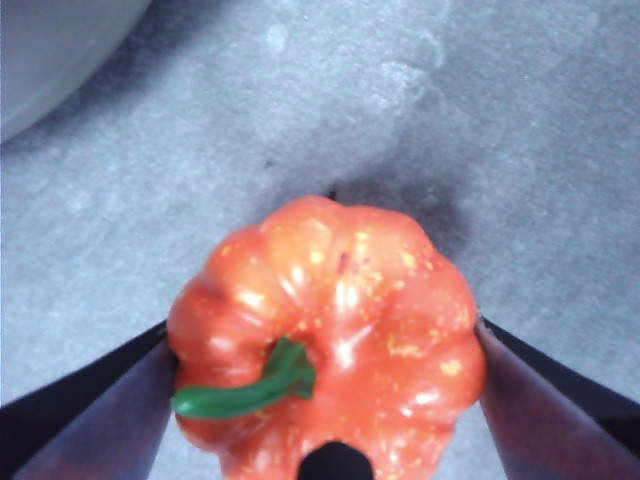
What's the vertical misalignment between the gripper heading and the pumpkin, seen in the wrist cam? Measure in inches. 0.8 up
